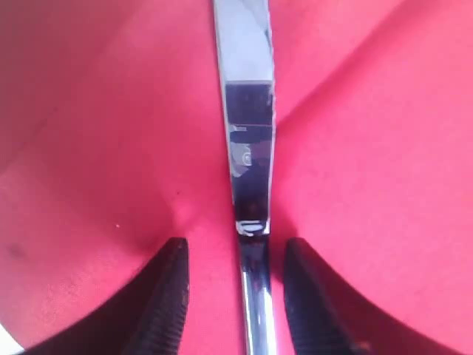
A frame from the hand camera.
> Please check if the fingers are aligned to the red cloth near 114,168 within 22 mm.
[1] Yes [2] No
[2]
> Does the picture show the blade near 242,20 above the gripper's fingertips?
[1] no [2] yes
[2]
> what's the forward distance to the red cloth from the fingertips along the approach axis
10 mm
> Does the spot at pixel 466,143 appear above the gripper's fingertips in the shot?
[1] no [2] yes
[2]
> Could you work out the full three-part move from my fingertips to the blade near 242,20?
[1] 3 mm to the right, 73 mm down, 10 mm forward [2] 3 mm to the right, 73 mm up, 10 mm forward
[2]
